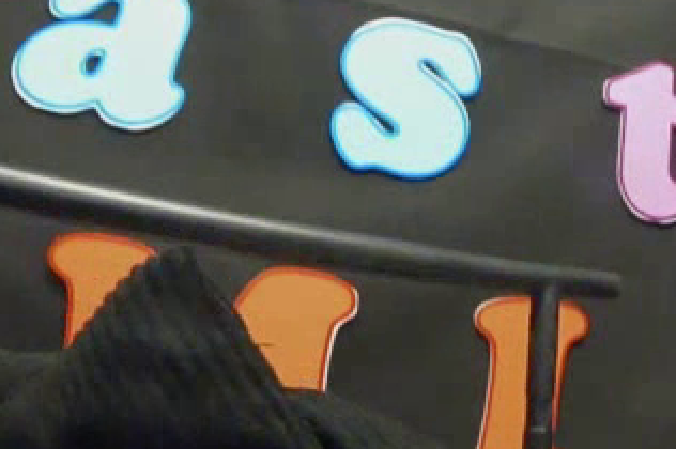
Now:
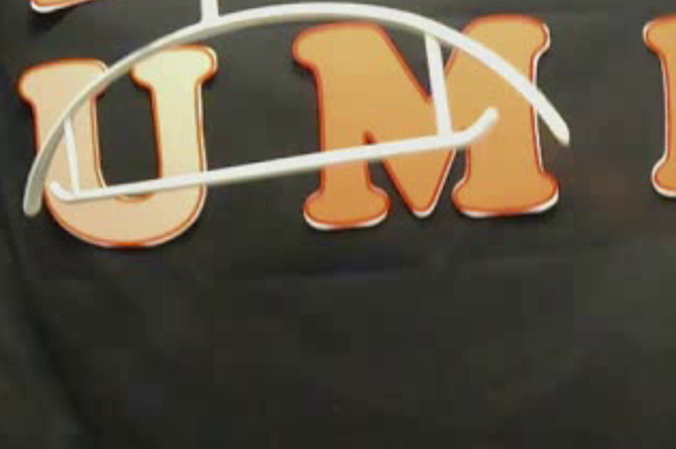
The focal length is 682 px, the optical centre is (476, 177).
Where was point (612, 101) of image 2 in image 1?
[418, 387]
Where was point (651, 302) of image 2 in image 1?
out of view
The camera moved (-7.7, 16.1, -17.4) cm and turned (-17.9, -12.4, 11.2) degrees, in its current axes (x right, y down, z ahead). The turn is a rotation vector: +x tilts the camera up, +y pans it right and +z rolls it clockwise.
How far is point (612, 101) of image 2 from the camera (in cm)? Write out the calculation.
In image 1: (418, 387)
Lens distortion: too large to triangulate
Estimated depth ≈ 105.8 cm
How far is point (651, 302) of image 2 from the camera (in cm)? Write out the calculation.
In image 1: out of view, so can't triangulate
Estimated depth ≈ 105.4 cm
